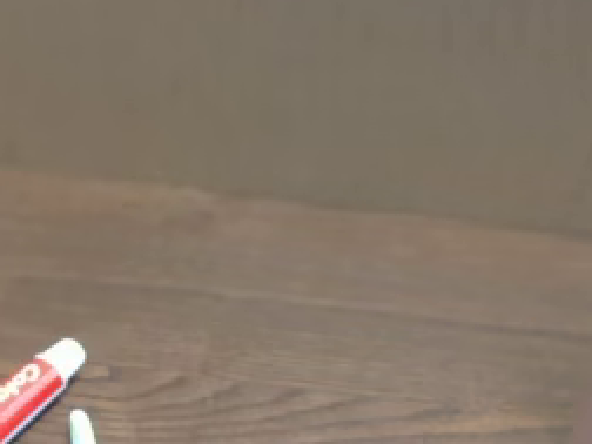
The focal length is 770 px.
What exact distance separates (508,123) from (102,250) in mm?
318

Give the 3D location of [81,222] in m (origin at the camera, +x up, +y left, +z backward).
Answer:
(-0.001, 0.154, -0.546)

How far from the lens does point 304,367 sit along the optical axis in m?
0.416

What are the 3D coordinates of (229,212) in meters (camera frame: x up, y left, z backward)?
(0.006, 0.052, -0.589)

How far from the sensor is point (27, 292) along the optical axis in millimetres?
452

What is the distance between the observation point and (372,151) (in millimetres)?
607

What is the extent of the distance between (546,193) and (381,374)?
0.894ft

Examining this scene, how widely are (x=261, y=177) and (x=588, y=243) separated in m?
0.268

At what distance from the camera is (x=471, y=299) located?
510 mm

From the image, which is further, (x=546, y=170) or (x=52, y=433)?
(x=546, y=170)

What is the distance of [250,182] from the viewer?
62.1 centimetres

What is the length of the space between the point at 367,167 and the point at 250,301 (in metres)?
0.188

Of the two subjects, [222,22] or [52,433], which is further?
[222,22]

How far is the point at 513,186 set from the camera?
61.7 cm

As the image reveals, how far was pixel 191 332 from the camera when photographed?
435 mm

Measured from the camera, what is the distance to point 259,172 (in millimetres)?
617

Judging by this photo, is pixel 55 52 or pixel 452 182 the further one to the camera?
pixel 452 182

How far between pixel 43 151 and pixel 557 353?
415 millimetres

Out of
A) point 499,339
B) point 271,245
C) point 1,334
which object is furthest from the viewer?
point 271,245

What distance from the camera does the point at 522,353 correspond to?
45.7 cm

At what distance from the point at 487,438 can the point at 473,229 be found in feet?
0.857

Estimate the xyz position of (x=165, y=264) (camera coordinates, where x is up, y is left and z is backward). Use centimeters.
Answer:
(-2.9, 8.6, -50.3)

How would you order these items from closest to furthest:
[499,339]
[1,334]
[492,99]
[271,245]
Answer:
[1,334] < [499,339] < [271,245] < [492,99]
